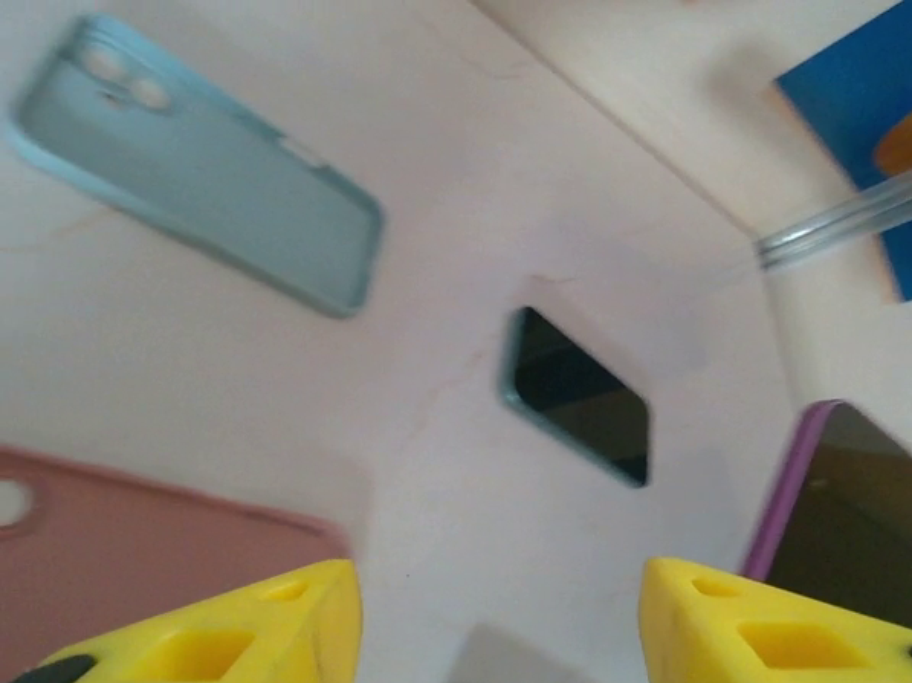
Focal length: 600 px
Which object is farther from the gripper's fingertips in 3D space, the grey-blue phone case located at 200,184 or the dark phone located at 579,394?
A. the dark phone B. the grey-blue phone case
A.
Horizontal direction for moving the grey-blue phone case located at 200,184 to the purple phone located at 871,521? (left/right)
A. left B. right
B.
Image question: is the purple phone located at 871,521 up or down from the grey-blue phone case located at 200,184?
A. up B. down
B.
